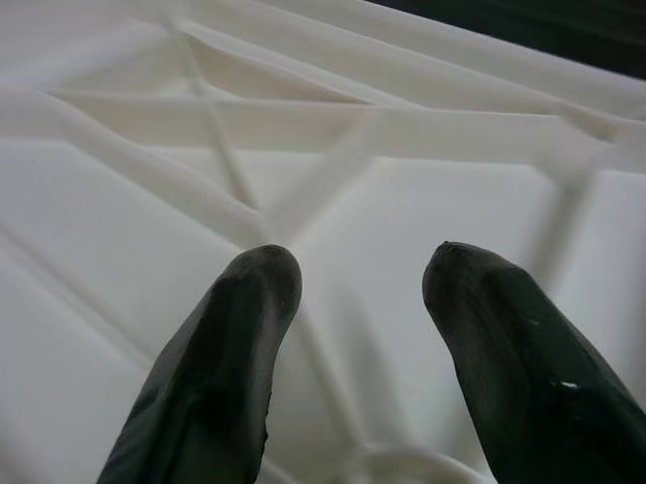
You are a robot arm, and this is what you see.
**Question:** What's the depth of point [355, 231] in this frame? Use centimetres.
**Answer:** 16.0

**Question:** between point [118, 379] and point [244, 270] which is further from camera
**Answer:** point [118, 379]

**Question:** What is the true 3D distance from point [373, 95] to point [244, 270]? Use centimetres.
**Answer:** 15.2

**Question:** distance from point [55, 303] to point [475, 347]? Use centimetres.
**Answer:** 13.7

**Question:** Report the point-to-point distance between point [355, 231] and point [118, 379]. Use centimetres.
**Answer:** 9.4

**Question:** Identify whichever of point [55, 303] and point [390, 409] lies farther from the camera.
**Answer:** point [55, 303]

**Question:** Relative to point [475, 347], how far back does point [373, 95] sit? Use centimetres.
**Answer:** 13.2

